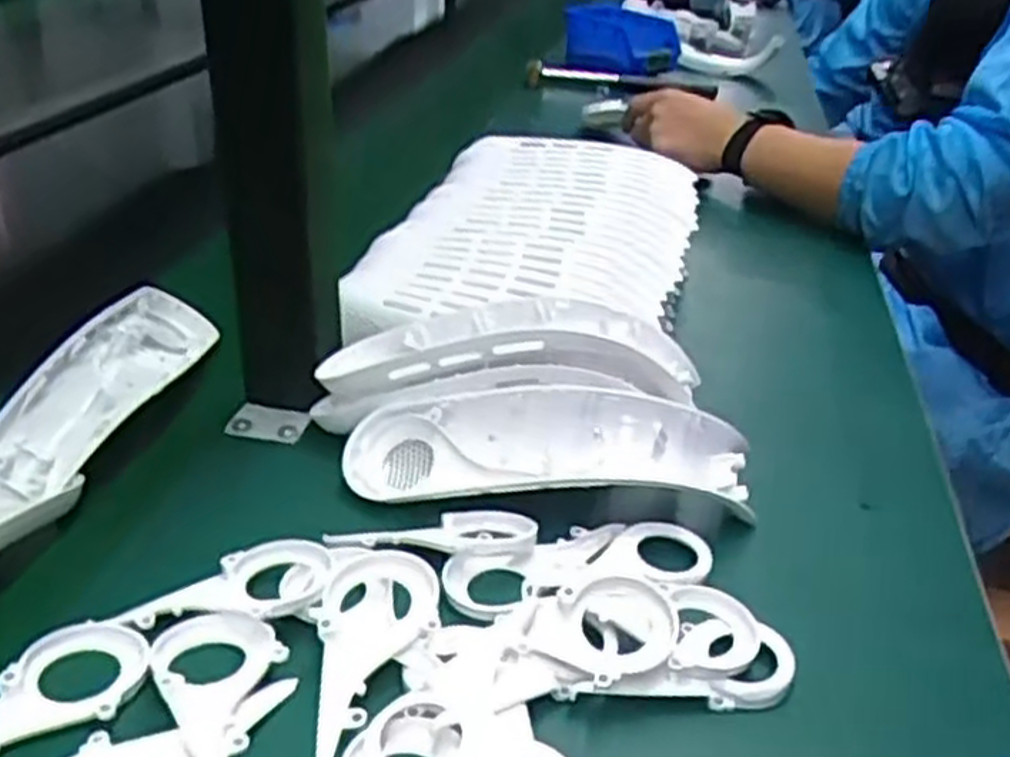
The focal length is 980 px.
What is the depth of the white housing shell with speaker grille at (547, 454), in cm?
47.3
